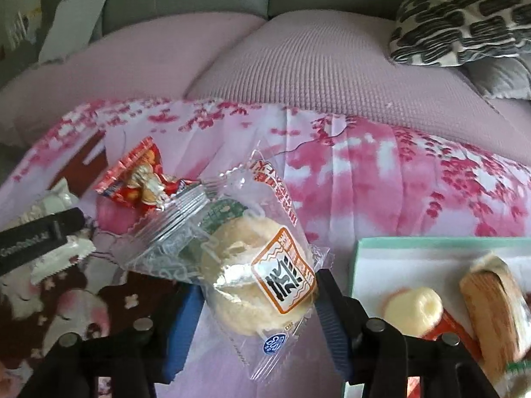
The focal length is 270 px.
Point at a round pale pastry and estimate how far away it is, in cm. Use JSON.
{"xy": [237, 300], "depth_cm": 9.7}
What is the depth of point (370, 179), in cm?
23.4
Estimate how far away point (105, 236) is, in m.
0.23
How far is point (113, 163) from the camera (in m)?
0.28
